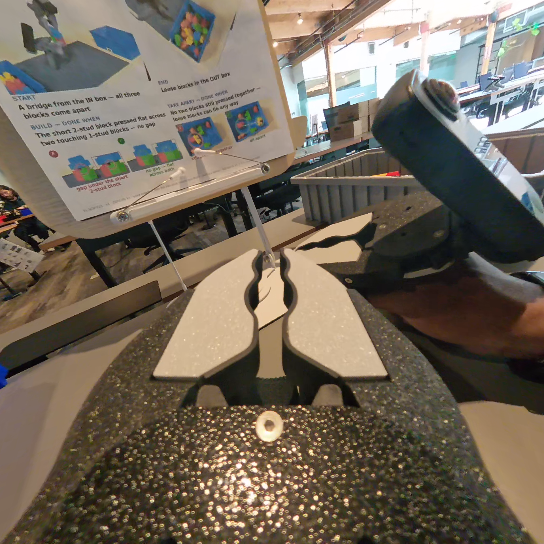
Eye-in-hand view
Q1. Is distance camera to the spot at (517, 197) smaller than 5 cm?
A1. No.

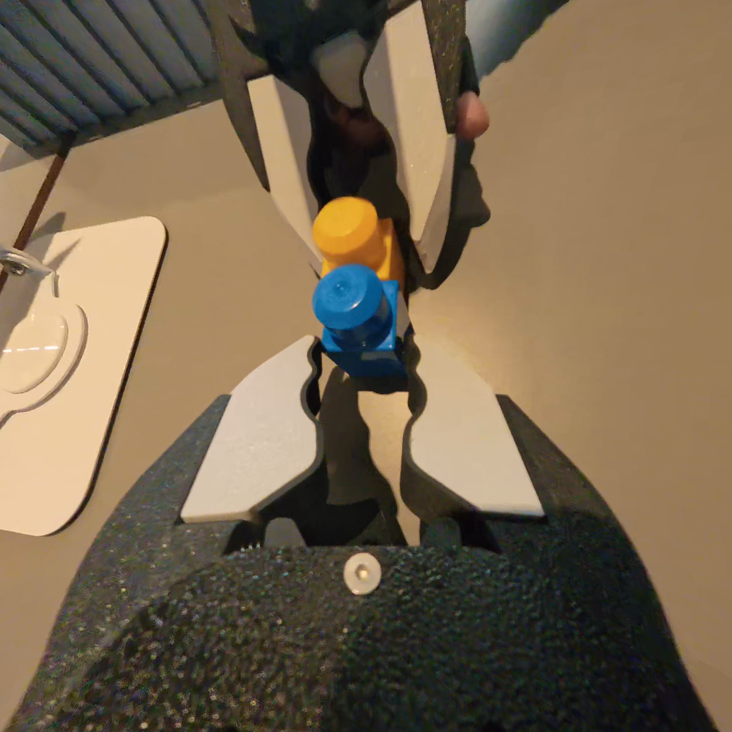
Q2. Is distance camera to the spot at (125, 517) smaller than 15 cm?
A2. Yes.

